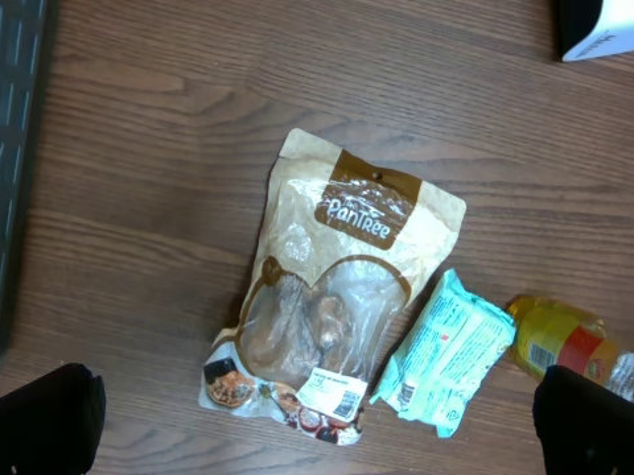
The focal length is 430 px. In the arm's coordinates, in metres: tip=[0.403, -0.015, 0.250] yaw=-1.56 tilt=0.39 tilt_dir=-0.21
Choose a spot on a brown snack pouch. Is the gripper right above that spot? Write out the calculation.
Brown snack pouch: pixel (362, 223)
Where the gripper would land: (276, 260)
Gap right in the picture ≈ 0.066 m
Gap up in the picture ≈ 0.026 m
Picture right, in the arm's axes = (cos(yaw), sin(yaw)) = (cos(-1.56), sin(-1.56)) = (0.011, -1.000)
Picture up, in the arm's axes = (-sin(yaw), cos(yaw)) = (1.000, 0.011)
Move = gap right × picture right + gap up × picture up = 0.066 × (0.011, -1.000) + 0.026 × (1.000, 0.011) = (0.027, -0.066) m
Target = tip + move = (0.403, -0.015) + (0.027, -0.066) = (0.430, -0.081) m
Distance to move = √(0.027² + (-0.066)²) = 0.071 m
Lined up (within 0.02 m)? 0.071 ≥ 0.02, so no
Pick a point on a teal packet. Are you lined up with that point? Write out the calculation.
Teal packet: pixel (458, 338)
Where the gripper would land: (276, 260)
Gap right in the picture ≈ 0.142 m
Gap up in the picture ≈ -0.063 m
Picture right, in the arm's axes = (cos(yaw), sin(yaw)) = (cos(-1.56), sin(-1.56)) = (0.011, -1.000)
Picture up, in the arm's axes = (-sin(yaw), cos(yaw)) = (1.000, 0.011)
Move = gap right × picture right + gap up × picture up = 0.142 × (0.011, -1.000) + (-0.063) × (1.000, 0.011) = (-0.061, -0.143) m
Target = tip + move = (0.403, -0.015) + (-0.061, -0.143) = (0.342, -0.158) m
Distance to move = √((-0.061)² + (-0.143)²) = 0.155 m
Lined up (within 0.02 m)? 0.155 ≥ 0.02, so no
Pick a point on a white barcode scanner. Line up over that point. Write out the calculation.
White barcode scanner: pixel (606, 27)
Where the gripper would land: (276, 260)
Gap right in the picture ≈ 0.226 m
Gap up in the picture ≈ 0.166 m
Picture right, in the arm's axes = (cos(yaw), sin(yaw)) = (cos(-1.56), sin(-1.56)) = (0.011, -1.000)
Picture up, in the arm's axes = (-sin(yaw), cos(yaw)) = (1.000, 0.011)
Move = gap right × picture right + gap up × picture up = 0.226 × (0.011, -1.000) + 0.166 × (1.000, 0.011) = (0.168, -0.224) m
Target = tip + move = (0.403, -0.015) + (0.168, -0.224) = (0.571, -0.239) m
Distance to move = √(0.168² + (-0.224)²) = 0.280 m
Lined up to begin with (within 0.02 m)? 0.280 ≥ 0.02, so no
